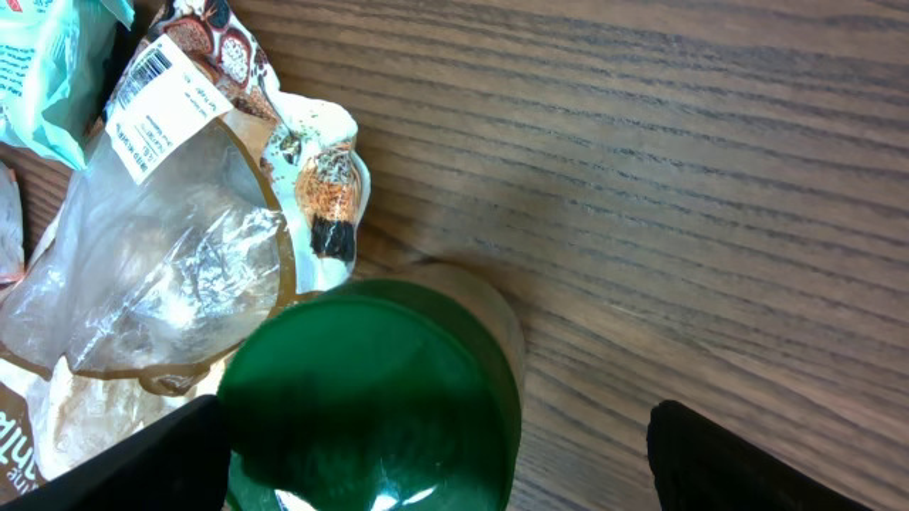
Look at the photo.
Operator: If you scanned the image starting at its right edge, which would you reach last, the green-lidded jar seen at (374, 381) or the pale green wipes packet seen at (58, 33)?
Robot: the pale green wipes packet
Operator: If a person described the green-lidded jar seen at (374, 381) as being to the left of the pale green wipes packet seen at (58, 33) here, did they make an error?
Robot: yes
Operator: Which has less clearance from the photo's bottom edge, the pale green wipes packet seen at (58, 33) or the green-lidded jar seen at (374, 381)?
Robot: the green-lidded jar
